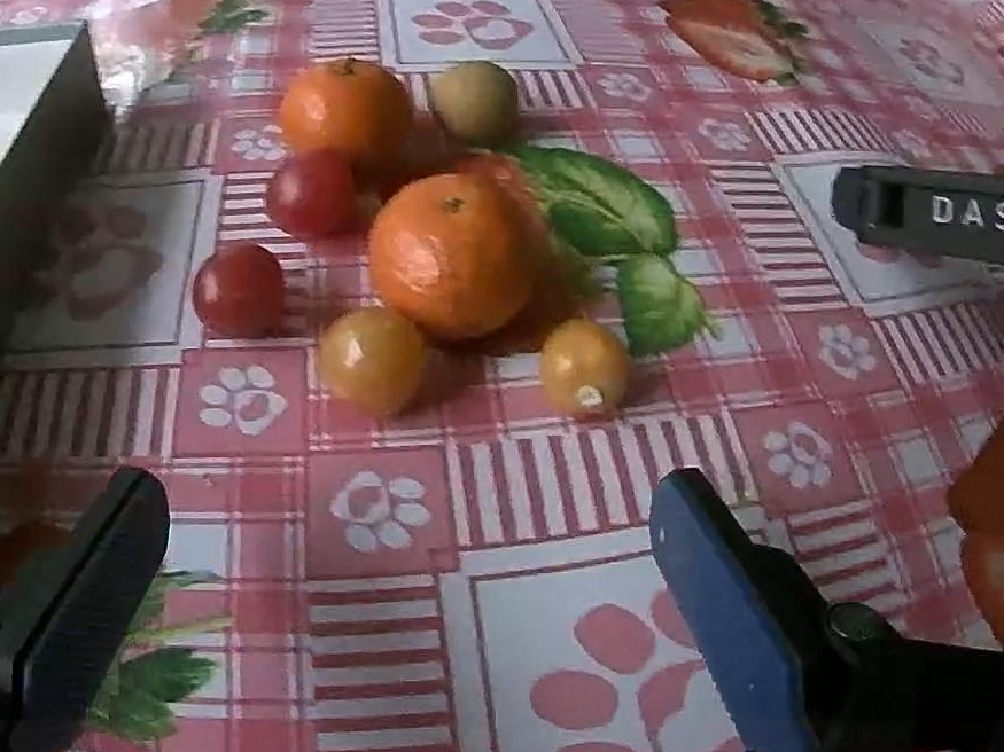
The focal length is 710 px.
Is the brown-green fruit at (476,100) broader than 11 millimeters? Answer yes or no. Yes
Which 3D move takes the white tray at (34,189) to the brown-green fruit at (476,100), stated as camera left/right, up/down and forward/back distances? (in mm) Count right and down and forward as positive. [+126, -28, +27]
